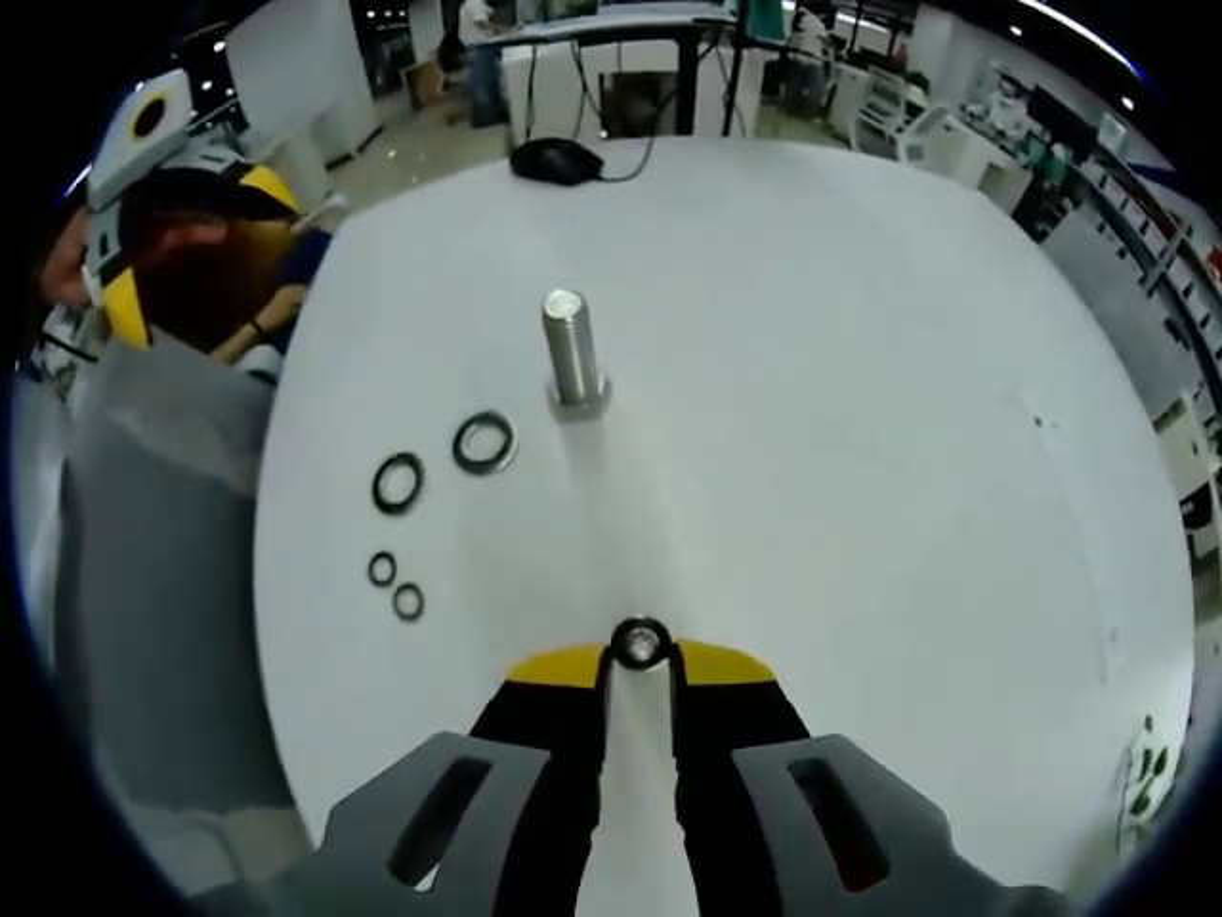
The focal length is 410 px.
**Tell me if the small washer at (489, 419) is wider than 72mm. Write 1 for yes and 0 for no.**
0

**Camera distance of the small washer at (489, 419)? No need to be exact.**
Close to 209mm.

